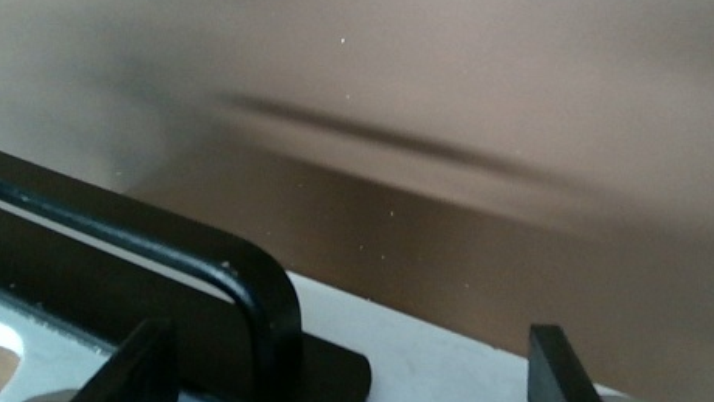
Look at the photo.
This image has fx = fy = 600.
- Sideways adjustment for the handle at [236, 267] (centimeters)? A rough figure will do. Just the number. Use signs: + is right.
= -3
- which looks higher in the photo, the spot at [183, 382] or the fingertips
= the fingertips
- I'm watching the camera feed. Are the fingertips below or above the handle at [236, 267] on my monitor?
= below
